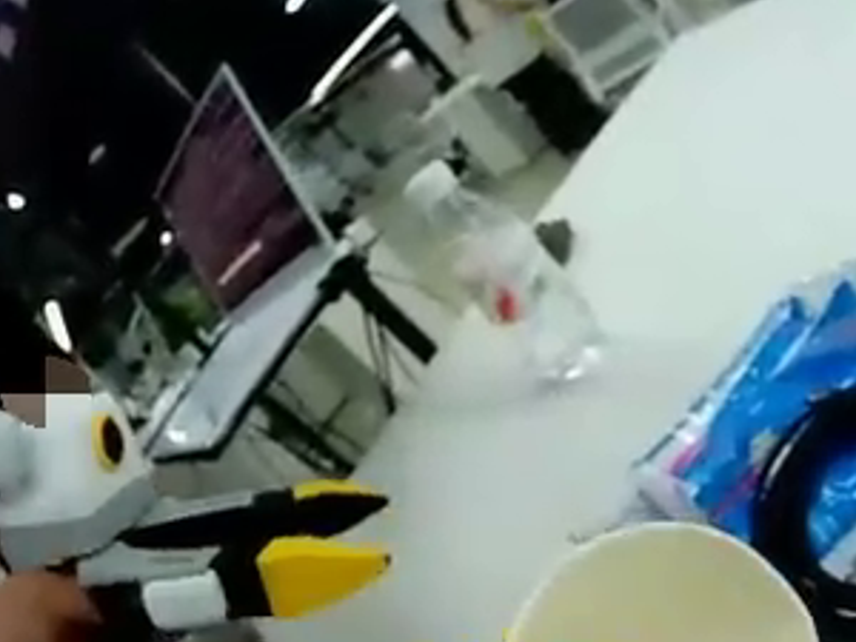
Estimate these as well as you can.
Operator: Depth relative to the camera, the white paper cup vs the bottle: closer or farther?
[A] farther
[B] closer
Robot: [B]
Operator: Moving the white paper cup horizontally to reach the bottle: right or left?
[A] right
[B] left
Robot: [B]
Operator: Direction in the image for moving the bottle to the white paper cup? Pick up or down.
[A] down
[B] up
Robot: [A]
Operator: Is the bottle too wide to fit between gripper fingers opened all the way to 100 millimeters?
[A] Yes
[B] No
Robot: [B]
